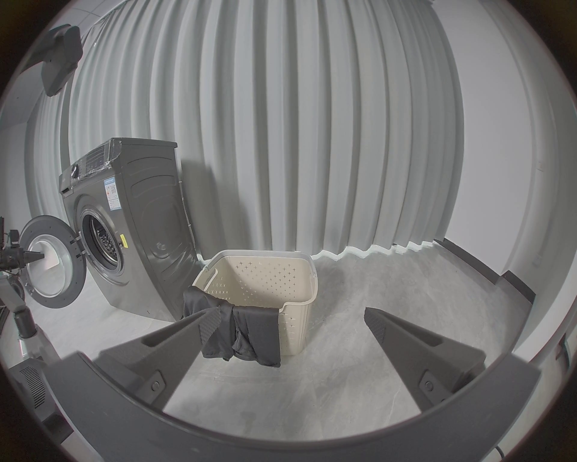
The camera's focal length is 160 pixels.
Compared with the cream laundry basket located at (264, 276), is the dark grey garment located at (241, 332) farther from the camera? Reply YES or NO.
NO.
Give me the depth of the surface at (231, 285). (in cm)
65 centimetres.
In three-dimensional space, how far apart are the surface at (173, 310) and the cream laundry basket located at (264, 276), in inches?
19 inches.
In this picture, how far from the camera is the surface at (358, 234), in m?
1.17 metres.
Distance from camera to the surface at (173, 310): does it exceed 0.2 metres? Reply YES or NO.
YES.
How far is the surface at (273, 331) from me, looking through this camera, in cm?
39 centimetres.
